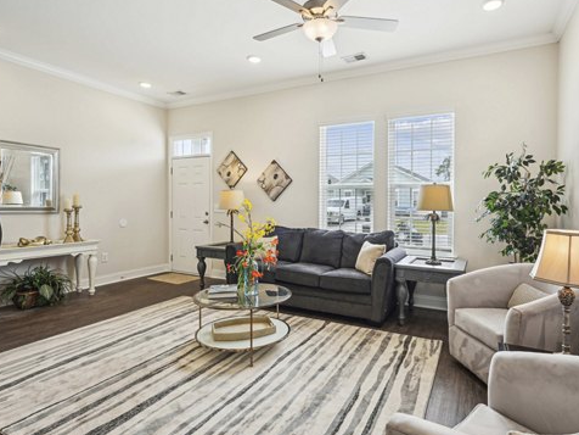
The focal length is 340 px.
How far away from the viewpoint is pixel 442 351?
2854 mm

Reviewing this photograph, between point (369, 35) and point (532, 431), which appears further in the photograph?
point (369, 35)

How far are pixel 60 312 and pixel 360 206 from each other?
3.77m

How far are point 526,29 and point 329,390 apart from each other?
3.80 meters

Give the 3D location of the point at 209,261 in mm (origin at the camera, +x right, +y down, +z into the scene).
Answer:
(-1319, 726, 5835)

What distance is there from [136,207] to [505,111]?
5458mm

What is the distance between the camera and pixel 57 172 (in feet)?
15.6

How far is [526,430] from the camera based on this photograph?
1.25 m

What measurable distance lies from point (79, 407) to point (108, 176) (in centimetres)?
397

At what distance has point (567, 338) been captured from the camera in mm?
1676

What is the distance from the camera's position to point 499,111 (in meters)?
3.60

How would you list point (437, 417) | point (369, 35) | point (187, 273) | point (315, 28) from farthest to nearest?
point (187, 273), point (369, 35), point (315, 28), point (437, 417)

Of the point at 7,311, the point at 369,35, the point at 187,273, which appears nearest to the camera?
the point at 369,35

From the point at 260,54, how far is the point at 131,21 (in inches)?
53.3

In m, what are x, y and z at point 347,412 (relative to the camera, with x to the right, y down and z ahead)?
(0.35, 1.17, 2.08)

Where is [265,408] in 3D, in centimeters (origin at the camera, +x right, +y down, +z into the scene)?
(-14, 116, 214)

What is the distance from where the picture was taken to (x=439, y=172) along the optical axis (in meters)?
3.95

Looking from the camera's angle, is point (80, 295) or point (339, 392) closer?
point (339, 392)

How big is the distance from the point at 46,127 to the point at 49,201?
977 mm

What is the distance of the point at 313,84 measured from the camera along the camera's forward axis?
15.6 feet

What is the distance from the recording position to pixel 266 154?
5.20 metres

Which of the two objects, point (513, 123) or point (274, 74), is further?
point (274, 74)

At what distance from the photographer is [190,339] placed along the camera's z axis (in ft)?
10.5
